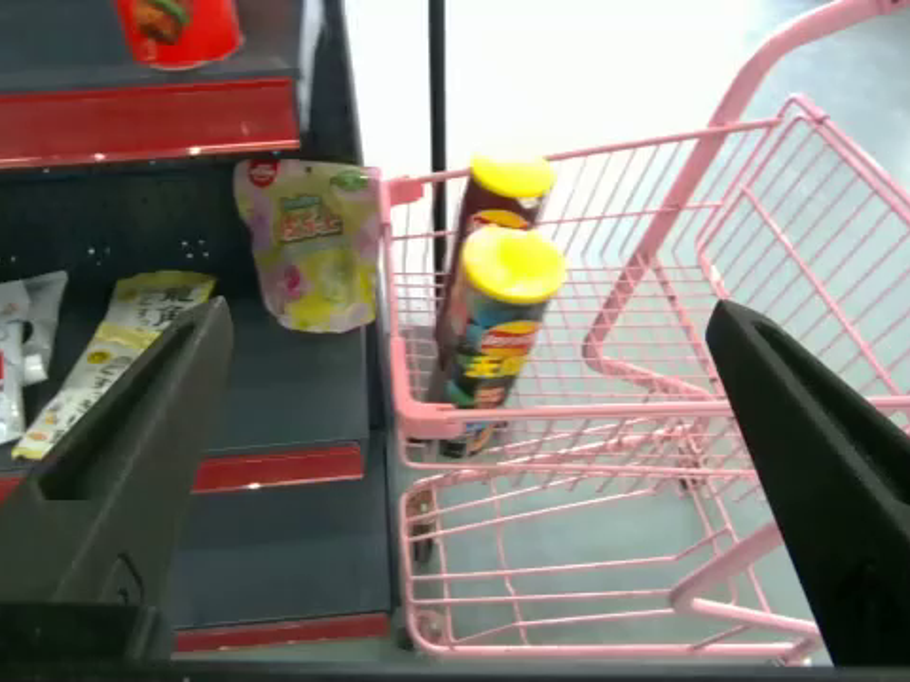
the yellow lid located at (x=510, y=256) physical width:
6.8 cm
